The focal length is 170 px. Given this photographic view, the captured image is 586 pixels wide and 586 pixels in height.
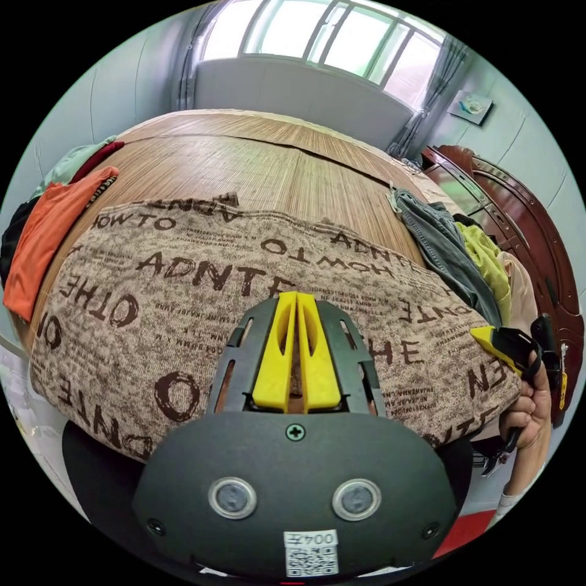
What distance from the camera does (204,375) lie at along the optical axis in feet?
0.448

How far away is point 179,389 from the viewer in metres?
0.121

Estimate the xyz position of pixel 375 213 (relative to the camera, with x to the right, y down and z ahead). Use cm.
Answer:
(24.3, -25.3, 44.8)

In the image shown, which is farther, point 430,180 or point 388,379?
point 430,180

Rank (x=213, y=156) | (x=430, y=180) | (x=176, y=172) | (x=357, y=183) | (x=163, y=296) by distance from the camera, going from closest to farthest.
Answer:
(x=163, y=296), (x=176, y=172), (x=213, y=156), (x=357, y=183), (x=430, y=180)

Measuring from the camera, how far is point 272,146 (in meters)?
0.508

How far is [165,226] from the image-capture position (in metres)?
0.208

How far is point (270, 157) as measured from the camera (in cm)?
44.7

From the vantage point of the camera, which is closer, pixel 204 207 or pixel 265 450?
pixel 265 450

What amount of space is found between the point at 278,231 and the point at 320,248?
0.235ft

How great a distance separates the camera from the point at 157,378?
0.387 ft

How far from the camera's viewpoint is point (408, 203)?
18.12 inches

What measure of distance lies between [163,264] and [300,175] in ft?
1.436

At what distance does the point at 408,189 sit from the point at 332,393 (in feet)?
3.744

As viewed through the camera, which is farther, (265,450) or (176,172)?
(176,172)

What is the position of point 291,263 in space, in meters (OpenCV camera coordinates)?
(-0.004, -0.048, 0.231)

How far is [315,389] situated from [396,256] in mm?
348

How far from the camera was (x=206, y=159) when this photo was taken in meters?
0.367

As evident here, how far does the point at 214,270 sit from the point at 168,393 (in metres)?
0.142

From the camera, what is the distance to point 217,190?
31.0cm

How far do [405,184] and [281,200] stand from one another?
3.145 ft

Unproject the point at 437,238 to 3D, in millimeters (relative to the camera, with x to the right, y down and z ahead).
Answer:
(406, -171, 373)

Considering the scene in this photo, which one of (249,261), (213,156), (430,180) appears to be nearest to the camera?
(249,261)
